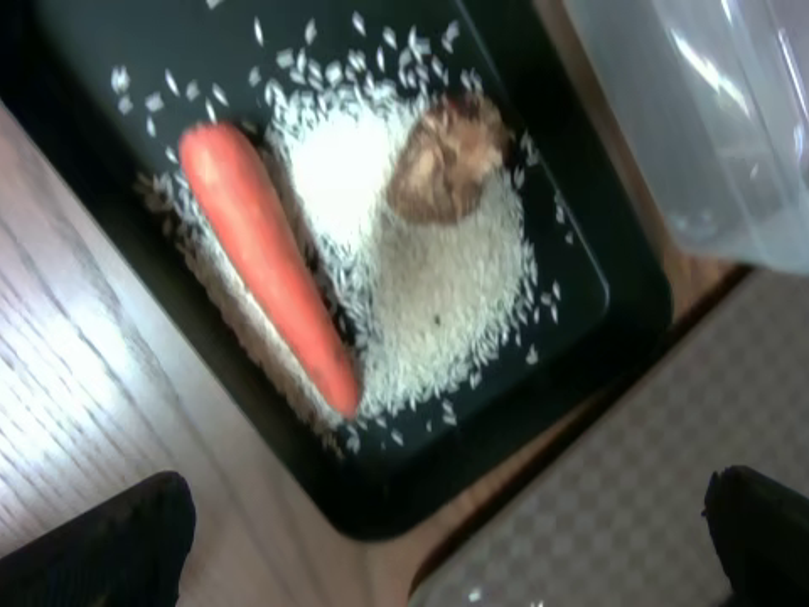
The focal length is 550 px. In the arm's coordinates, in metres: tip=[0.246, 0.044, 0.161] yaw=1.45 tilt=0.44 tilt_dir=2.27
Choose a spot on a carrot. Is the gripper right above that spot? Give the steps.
Carrot: pixel (233, 188)
Spot straight below the gripper: (340, 326)
Error right in the picture ≈ -0.043 m
Error up in the picture ≈ 0.061 m
Picture right, in the arm's axes = (cos(yaw), sin(yaw)) = (cos(1.45), sin(1.45)) = (0.121, 0.993)
Picture up, in the arm's axes = (-sin(yaw), cos(yaw)) = (-0.993, 0.121)
Move = error right · picture right + error up · picture up = -0.043 · (0.121, 0.993) + 0.061 · (-0.993, 0.121) = (-0.066, -0.035) m
Target = tip + move = (0.246, 0.044) + (-0.066, -0.035) = (0.180, 0.009) m
Distance to move = √((-0.066)² + (-0.035)²) = 0.075 m
Lined up (within 0.02 m)? 0.075 ≥ 0.02, so no
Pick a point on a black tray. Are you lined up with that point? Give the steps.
Black tray: pixel (41, 44)
Spot straight below the gripper: (340, 326)
Error right in the picture ≈ -0.112 m
Error up in the picture ≈ 0.115 m
Picture right, in the arm's axes = (cos(yaw), sin(yaw)) = (cos(1.45), sin(1.45)) = (0.121, 0.993)
Picture up, in the arm's axes = (-sin(yaw), cos(yaw)) = (-0.993, 0.121)
Move = error right · picture right + error up · picture up = -0.112 · (0.121, 0.993) + 0.115 · (-0.993, 0.121) = (-0.128, -0.097) m
Target = tip + move = (0.246, 0.044) + (-0.128, -0.097) = (0.118, -0.053) m
Distance to move = √((-0.128)² + (-0.097)²) = 0.161 m
Lined up (within 0.02 m)? 0.161 ≥ 0.02, so no
